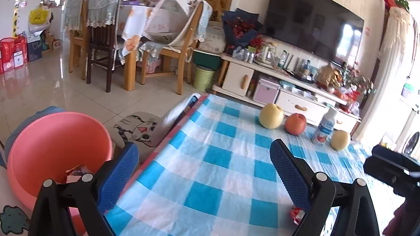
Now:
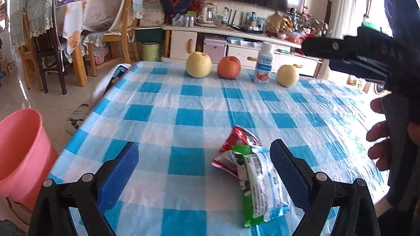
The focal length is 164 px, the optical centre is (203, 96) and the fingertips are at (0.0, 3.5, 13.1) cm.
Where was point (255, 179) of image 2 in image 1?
out of view
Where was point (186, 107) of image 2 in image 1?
[262, 160]
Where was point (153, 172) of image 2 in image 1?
[236, 221]
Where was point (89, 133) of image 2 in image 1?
[165, 168]
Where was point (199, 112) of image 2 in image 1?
[272, 166]
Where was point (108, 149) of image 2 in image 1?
[190, 192]
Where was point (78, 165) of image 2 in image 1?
[153, 203]
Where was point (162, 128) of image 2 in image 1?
[242, 178]
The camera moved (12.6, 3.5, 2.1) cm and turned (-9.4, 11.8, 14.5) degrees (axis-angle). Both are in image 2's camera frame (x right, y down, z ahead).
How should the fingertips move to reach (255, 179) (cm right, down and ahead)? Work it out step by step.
Match in image 1: out of view, so can't triangulate
Depth ~ 18.1 cm
Right of the camera ~ 6.5 cm
Down from the camera ~ 10.5 cm
Offset = (right, down, depth) - fingertips = (6.5, 10.5, 18.1) - (0.0, 3.5, 13.1) = (6.5, 7.0, 5.0) cm
Between the fingers? no
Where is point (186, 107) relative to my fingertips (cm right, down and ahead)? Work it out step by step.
Match in image 1: (262, 160)
Lens distortion: too large to triangulate
Depth ~ 36.9 cm
Right of the camera = (x - centre x) * depth / focal length = (186 - 203) * 36.9 / 164 = -3.8 cm
Down from the camera = (y - centre y) * depth / focal length = (107 - 96) * 36.9 / 164 = 2.5 cm
Offset = (right, down, depth) - fingertips = (-3.8, 2.5, 36.9) - (0.0, 3.5, 13.1) = (-3.8, -1.0, 23.8) cm
Between the fingers? no
